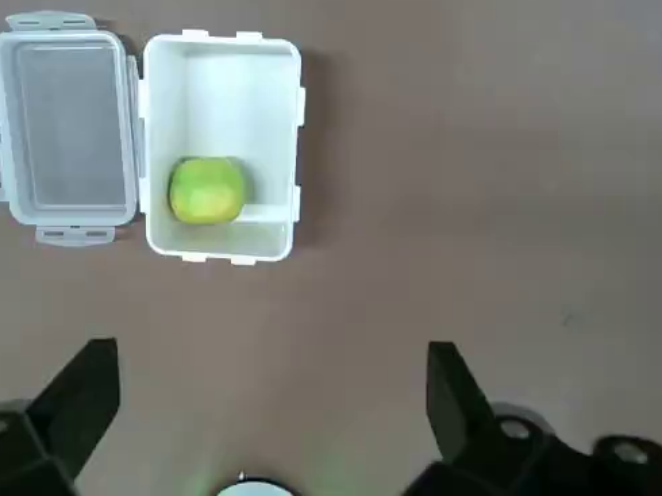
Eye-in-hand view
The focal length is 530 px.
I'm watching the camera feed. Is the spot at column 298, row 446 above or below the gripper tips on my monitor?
Below.
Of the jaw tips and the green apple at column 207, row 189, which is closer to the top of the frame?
The green apple at column 207, row 189.
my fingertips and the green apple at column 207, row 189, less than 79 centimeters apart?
Yes.
